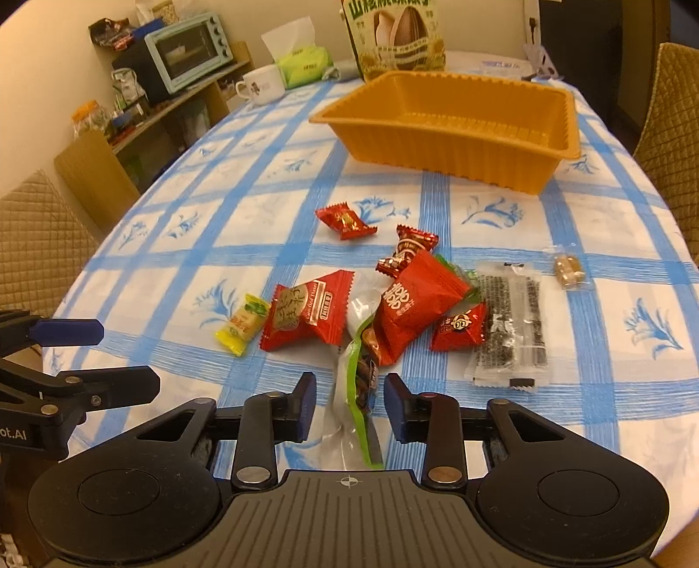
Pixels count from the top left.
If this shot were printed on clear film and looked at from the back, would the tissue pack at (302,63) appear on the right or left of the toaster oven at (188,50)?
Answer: left
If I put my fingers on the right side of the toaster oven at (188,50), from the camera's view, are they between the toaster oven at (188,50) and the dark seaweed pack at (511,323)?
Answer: yes
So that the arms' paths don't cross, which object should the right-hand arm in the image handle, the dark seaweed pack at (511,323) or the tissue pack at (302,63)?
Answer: the dark seaweed pack
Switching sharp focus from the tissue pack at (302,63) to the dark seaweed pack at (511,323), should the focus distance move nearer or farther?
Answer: nearer
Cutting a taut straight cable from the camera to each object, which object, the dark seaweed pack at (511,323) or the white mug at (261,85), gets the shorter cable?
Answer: the dark seaweed pack
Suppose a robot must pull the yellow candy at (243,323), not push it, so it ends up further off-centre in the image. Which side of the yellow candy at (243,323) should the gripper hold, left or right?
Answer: left
